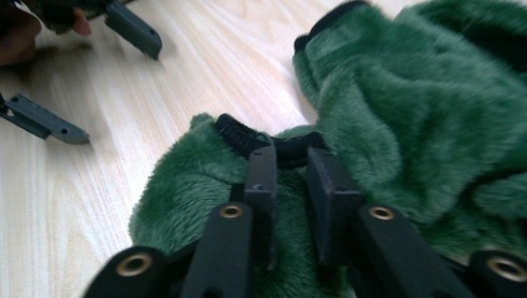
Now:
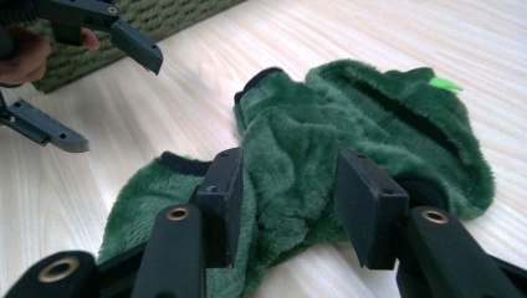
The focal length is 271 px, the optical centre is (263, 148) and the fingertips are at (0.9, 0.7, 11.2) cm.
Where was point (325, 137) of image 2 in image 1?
[462, 102]
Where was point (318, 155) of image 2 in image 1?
[453, 130]
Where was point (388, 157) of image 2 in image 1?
out of view
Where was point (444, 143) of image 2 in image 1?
out of view
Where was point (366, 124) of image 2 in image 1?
[509, 86]
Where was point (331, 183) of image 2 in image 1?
[475, 174]
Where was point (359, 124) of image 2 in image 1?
[500, 85]
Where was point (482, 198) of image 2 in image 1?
out of view
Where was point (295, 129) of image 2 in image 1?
[403, 90]
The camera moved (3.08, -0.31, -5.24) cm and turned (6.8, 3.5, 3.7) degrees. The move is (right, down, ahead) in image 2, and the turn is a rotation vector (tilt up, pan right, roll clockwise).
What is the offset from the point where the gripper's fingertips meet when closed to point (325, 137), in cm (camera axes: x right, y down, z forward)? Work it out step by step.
Match in image 1: (462, 102)
Lens distortion: small
Corrected for the turn = (462, 102) rotated by (-6.8, -3.5, -3.7) degrees = (433, 124)
Parallax in x = 433 - 325 = 108 px
Pixels from centre = 433 - 263 = 170 px
Depth = (focal length × move right - pixels from centre × move ahead) / parallax = (271 × 3.08 - 170 × (-5.24)) / 108 = (834.68 - (-890.8)) / 108 = 1725.48 / 108 = 16.0 cm
Right of the camera = (x - centre x) × depth / focal length = (325 - 263) × 16.0 / 271 = 3.7 cm
Down from the camera = (y - centre y) × depth / focal length = (137 - 148) × 16.0 / 271 = -0.6 cm
From the fingertips = (right, down, depth) - fingertips = (3.7, -0.6, 16.0) - (0.9, 0.7, 11.2) = (2.8, -1.3, 4.8) cm
Is that point where the fingertips would close? no
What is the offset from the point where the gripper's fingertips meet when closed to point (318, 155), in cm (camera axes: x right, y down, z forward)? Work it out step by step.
Match in image 1: (453, 130)
Lens distortion: small
Corrected for the turn = (453, 130) rotated by (-6.8, -3.5, -3.7) degrees = (428, 151)
Parallax in x = 428 - 318 = 110 px
Pixels from centre = 428 - 263 = 165 px
Depth = (focal length × move right - pixels from centre × move ahead) / parallax = (271 × 3.08 - 165 × (-5.24)) / 110 = (834.68 - (-864.6)) / 110 = 1699.28 / 110 = 15.4 cm
Right of the camera = (x - centre x) × depth / focal length = (318 - 263) × 15.4 / 271 = 3.1 cm
Down from the camera = (y - centre y) × depth / focal length = (155 - 148) × 15.4 / 271 = 0.4 cm
From the fingertips = (right, down, depth) - fingertips = (3.1, 0.4, 15.4) - (0.9, 0.7, 11.2) = (2.2, -0.3, 4.2) cm
Is that point where the fingertips would close? no
